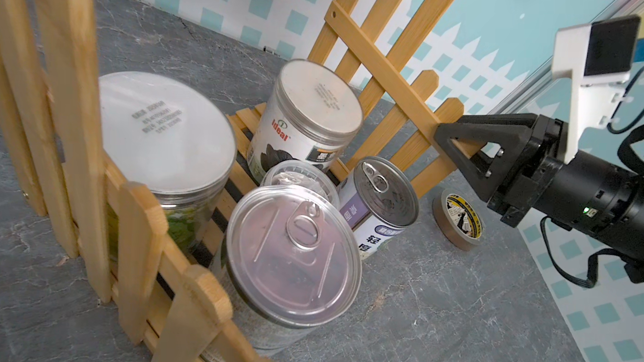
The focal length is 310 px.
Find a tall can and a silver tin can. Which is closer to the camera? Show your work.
Tall can: at (313, 116), depth ≈ 25.3 cm
Silver tin can: at (286, 263), depth ≈ 15.2 cm
Comparison: 15.2 < 25.3
Answer: silver tin can
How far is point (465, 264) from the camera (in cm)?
47.7
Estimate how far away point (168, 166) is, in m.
0.162
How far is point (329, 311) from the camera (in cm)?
15.0
